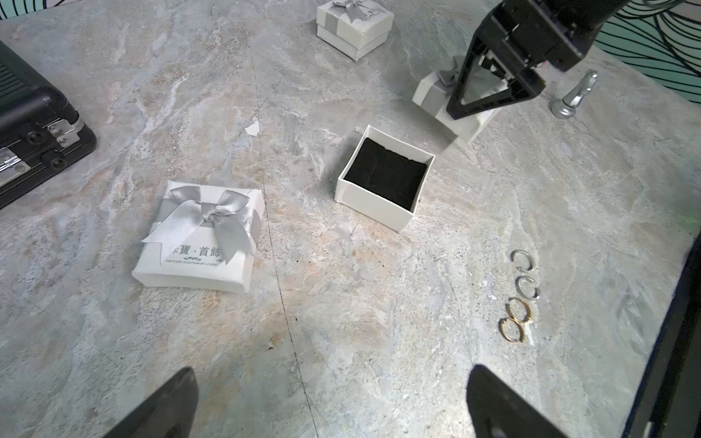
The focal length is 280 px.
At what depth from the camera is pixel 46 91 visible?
20.0cm

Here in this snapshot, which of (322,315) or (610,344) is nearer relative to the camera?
(322,315)

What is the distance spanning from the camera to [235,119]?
0.296 metres

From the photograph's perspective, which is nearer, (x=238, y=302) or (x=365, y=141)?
(x=238, y=302)

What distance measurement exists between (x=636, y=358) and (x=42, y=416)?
17.71 inches

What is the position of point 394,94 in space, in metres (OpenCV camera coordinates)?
(0.054, -0.148, 0.354)

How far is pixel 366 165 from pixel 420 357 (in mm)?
164

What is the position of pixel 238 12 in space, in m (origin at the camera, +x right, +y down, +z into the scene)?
(-0.162, -0.279, 0.386)

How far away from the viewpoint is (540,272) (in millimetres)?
273

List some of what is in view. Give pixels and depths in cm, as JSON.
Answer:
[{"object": "small closed box", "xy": [355, 21], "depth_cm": 34.7}, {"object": "table", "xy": [327, 307], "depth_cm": 22.4}, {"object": "flat box", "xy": [199, 260], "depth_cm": 18.6}]

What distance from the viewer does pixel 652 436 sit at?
0.225 m

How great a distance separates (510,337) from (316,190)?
0.208 metres

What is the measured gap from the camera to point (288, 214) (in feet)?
0.838

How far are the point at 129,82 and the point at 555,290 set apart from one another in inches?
19.14

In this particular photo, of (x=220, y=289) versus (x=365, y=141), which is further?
(x=365, y=141)

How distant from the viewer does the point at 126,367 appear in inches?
7.20

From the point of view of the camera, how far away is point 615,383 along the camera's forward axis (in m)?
0.239

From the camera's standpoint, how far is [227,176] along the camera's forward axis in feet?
0.864
